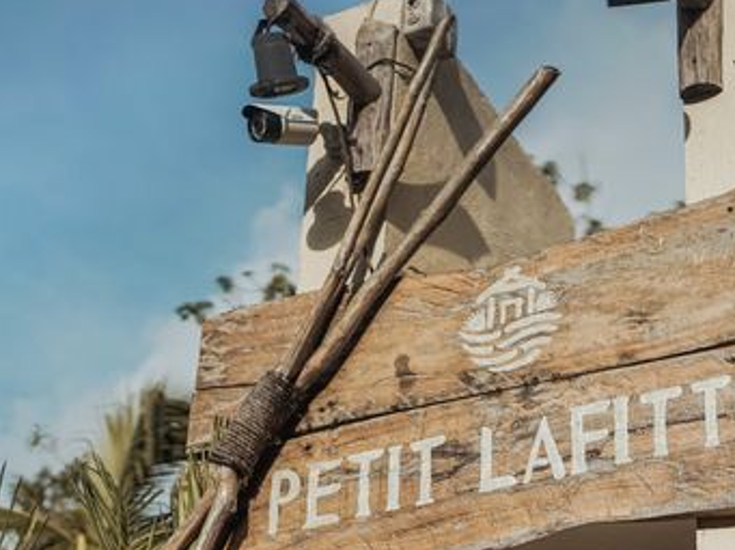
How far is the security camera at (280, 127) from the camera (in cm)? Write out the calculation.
Opposite edges: (243, 120), (319, 126)
True size: about 34.2 cm
Size in the image = sqrt((319 - 243)^2 + (126 - 120)^2) = 76 px
Focal length: about 1660 px
Depth = focal length * true size / size in the image = 1660 * 34.2 / 76 = 747.0 cm
